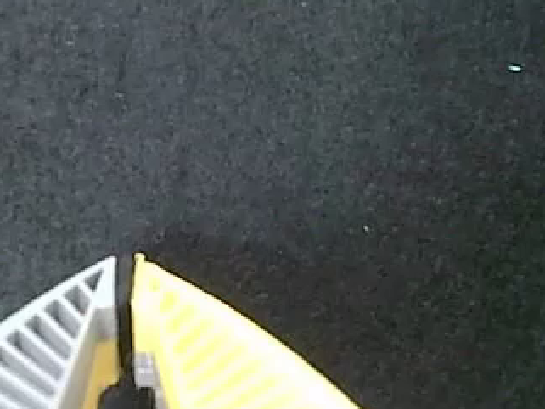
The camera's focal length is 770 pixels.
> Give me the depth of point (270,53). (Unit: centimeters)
14.0cm
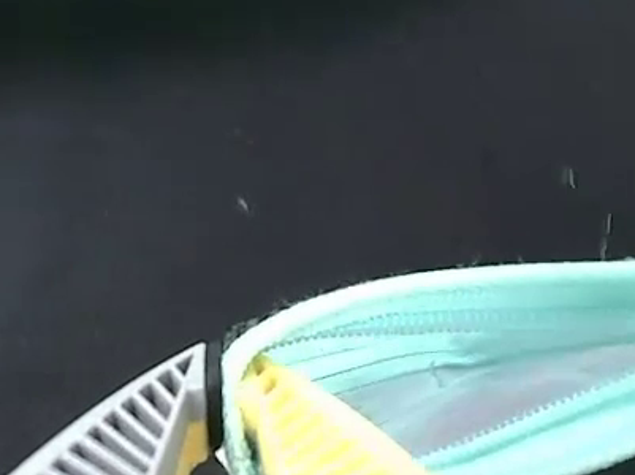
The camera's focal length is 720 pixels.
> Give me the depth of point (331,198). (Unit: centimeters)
39.4cm
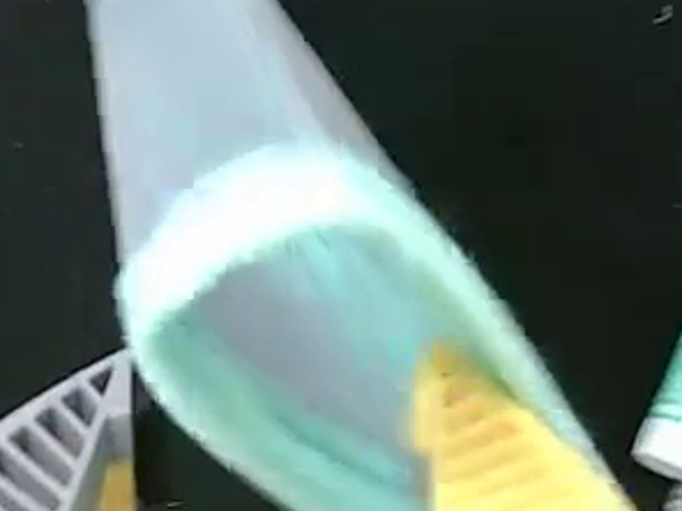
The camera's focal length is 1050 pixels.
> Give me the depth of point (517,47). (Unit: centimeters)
36.2cm
